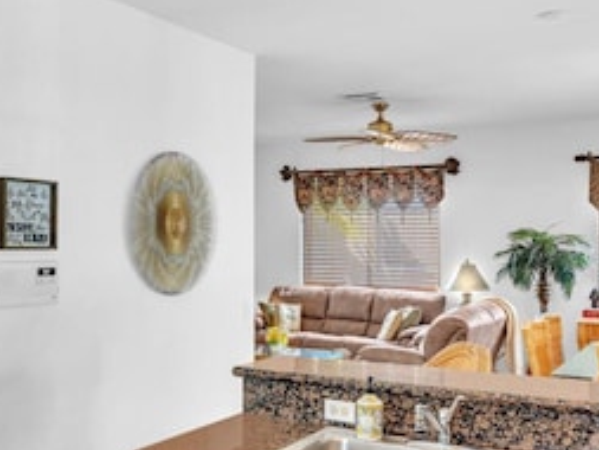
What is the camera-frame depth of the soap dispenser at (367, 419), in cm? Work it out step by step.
Opposite edges: (370, 393), (369, 438)
Physical size across the line of sight ≈ 13.5 cm
Apparent size = √((370 − 369)² + (438 − 393)²) = 45 px
Focal length ≈ 850 px
Distance from the camera = focal length × physical size ÷ apparent size = 850 × 13.5 ÷ 45 = 255.0 cm
